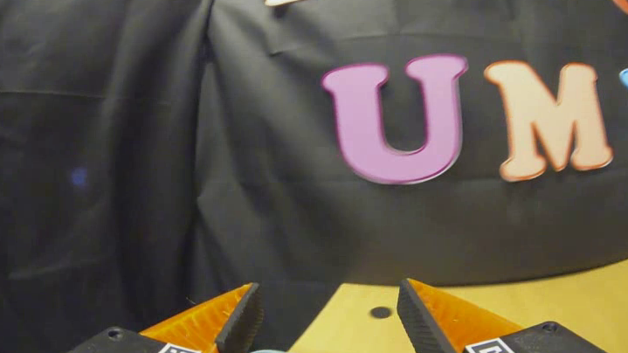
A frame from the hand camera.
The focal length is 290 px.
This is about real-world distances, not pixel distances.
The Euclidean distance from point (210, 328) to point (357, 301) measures 25.1 inches.
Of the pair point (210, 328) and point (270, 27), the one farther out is point (270, 27).
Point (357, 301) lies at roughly 25.3 inches from the camera.
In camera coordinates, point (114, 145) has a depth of 20.5 inches.
